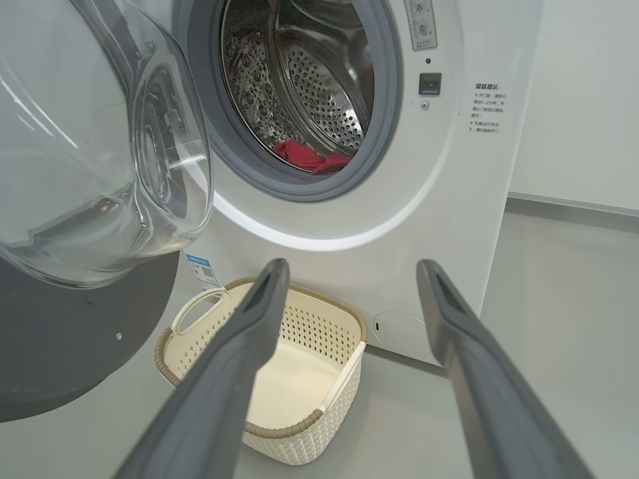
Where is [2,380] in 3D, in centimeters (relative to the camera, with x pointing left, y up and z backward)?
(18.8, -8.4, -18.9)

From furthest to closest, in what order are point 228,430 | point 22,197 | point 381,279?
point 381,279 → point 22,197 → point 228,430

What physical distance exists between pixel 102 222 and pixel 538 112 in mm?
904

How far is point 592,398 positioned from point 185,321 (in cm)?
65.9

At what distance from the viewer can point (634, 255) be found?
715mm

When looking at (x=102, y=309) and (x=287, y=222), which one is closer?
(x=102, y=309)

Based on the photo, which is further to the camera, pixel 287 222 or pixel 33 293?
pixel 287 222

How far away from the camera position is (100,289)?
0.920ft

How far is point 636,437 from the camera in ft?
1.299

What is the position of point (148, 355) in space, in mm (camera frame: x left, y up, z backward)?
(346, -236, -657)

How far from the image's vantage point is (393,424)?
18.60 inches

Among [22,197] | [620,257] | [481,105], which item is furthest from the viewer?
[620,257]

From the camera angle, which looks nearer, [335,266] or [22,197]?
[22,197]

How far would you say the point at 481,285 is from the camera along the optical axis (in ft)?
1.332

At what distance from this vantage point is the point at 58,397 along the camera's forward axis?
0.740 ft

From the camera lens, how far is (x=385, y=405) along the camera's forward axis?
501mm

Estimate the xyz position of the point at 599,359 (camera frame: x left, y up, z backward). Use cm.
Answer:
(-48.5, -20.7, -50.7)

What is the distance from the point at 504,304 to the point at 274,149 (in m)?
0.551

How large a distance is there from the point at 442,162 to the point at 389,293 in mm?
212

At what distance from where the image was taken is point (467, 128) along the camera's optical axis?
32.5 cm

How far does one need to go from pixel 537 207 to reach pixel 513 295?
0.440 meters

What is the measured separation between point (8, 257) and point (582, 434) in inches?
26.25

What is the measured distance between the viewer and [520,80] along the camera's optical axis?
28.7 cm
